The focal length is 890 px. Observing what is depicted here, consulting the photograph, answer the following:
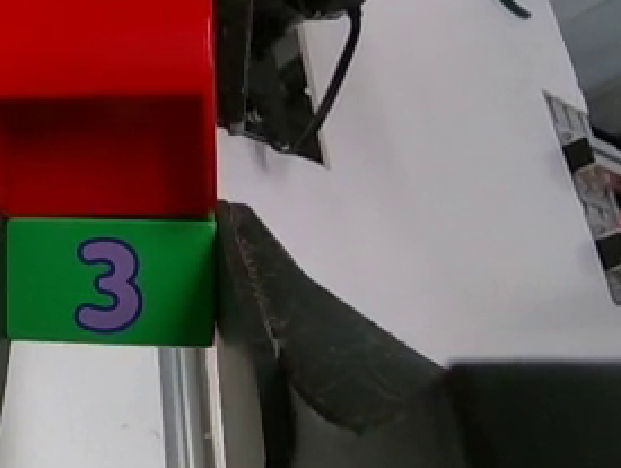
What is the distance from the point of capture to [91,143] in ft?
0.394

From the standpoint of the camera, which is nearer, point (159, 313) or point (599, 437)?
point (599, 437)

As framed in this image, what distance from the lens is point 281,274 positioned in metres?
0.110

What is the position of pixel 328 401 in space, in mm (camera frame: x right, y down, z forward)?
(1, 12, 70)

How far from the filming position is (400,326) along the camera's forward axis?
2.130ft

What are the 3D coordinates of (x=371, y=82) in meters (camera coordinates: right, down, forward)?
(0.050, -0.127, 0.754)

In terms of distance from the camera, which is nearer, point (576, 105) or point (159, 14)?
point (159, 14)

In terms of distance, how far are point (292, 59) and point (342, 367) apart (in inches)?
23.59

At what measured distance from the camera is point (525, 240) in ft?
2.727

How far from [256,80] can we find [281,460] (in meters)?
0.559

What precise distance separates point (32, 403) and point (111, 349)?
2.27 inches

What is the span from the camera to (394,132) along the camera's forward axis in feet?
2.460

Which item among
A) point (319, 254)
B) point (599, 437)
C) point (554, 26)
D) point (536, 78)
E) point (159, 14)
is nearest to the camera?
point (599, 437)

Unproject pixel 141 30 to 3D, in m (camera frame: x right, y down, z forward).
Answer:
(-0.021, -0.026, 0.110)

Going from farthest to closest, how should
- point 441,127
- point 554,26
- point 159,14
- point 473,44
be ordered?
point 554,26 > point 473,44 > point 441,127 > point 159,14

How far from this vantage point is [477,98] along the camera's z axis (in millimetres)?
882

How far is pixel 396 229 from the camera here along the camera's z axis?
69.2cm

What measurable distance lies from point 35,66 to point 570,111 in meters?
0.978

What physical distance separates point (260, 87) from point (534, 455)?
58.9 centimetres

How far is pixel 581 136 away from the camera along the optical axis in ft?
3.247

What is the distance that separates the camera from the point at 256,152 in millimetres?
609

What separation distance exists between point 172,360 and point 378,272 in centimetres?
20.6

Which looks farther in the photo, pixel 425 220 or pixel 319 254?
pixel 425 220
